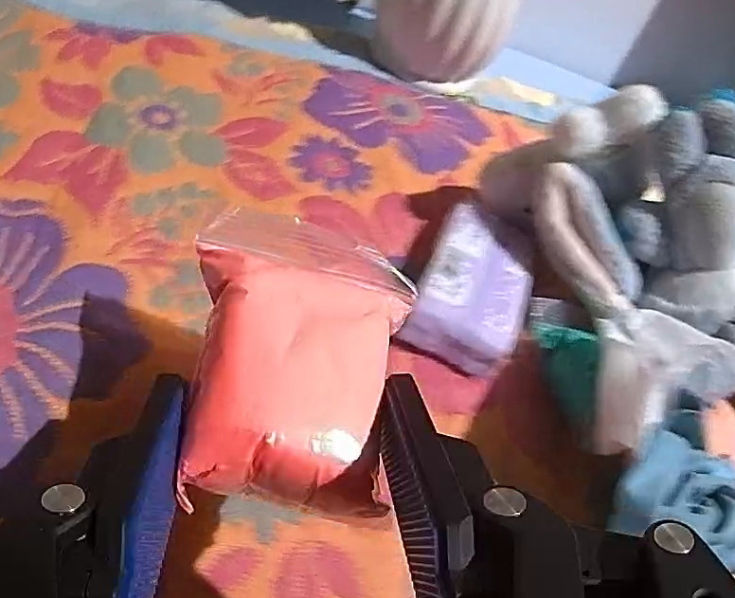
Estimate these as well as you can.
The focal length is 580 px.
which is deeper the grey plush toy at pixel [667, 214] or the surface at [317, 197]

the surface at [317, 197]

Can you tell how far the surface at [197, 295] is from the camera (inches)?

7.8in

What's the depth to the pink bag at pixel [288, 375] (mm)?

112mm

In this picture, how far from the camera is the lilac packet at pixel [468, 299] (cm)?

21.6cm

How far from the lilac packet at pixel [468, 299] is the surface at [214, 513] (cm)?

11.8cm

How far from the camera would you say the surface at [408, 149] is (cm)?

30.2cm

